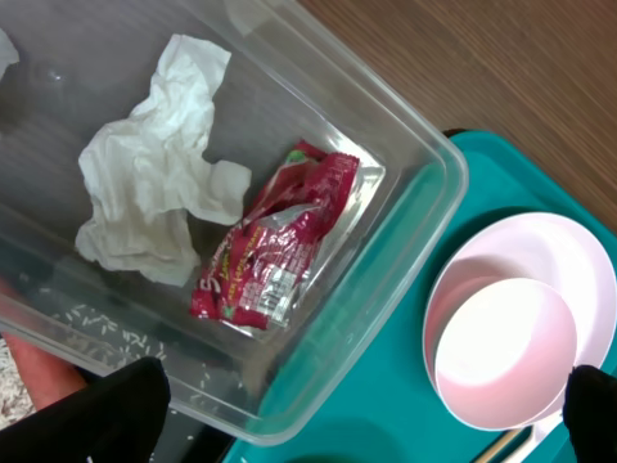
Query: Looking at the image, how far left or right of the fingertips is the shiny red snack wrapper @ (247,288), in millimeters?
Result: 72 millimeters left
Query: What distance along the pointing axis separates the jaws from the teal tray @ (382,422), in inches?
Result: 6.7 inches
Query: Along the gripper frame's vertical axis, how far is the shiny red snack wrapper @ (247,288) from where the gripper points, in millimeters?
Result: 70 millimeters down
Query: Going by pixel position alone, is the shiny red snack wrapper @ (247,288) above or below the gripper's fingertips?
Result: above
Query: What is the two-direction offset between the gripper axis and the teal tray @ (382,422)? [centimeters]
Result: 1.3 centimeters right / 22.1 centimeters down
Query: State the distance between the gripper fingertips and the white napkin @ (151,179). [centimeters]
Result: 20.3 centimeters
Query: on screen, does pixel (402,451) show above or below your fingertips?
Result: below
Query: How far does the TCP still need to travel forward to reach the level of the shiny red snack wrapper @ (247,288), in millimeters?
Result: 142 millimeters
